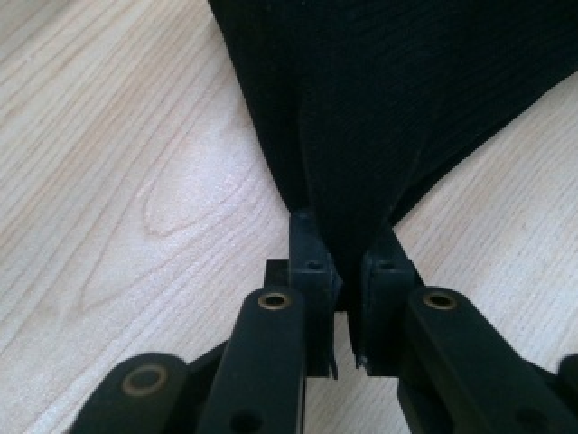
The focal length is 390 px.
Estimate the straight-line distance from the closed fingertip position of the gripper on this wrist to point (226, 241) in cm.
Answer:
3.0

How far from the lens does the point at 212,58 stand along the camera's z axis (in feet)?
0.42

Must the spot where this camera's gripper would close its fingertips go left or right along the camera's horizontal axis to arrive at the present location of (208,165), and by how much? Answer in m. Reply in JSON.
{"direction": "left", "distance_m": 0.036}

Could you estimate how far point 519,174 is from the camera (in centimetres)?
12.7

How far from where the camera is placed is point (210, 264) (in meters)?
0.12

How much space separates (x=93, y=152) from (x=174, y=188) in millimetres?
28

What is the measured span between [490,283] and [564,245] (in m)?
0.03

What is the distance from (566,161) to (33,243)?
0.17 metres

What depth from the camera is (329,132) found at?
0.292 feet

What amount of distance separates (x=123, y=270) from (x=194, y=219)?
25mm

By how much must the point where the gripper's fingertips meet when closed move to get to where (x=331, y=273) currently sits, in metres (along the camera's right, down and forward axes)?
(-0.003, 0.004, -0.035)

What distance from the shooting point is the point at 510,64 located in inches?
4.34

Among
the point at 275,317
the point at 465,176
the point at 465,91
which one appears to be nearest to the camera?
the point at 275,317

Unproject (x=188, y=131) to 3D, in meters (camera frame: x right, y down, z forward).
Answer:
(-0.031, -0.027, 0.124)

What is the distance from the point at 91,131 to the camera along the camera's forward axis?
122 millimetres

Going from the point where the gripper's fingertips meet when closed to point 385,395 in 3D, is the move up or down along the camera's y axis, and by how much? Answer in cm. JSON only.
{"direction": "down", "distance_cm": 4.4}

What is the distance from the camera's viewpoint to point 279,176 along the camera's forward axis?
0.359 ft

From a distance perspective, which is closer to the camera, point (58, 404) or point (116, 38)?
point (58, 404)

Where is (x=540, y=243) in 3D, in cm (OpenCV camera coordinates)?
(8.0, 0.8, 12.3)

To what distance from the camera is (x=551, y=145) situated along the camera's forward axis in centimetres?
13.0

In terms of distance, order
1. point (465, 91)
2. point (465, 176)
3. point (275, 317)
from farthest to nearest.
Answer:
point (465, 176) > point (465, 91) > point (275, 317)

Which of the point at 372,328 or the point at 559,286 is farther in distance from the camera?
the point at 559,286

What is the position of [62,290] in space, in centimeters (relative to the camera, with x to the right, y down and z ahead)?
(-6.5, 2.1, 11.2)

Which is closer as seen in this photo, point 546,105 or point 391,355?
point 391,355

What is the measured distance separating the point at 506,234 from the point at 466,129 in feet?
0.13

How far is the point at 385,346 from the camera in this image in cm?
7.7

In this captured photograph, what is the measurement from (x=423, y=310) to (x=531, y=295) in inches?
2.94
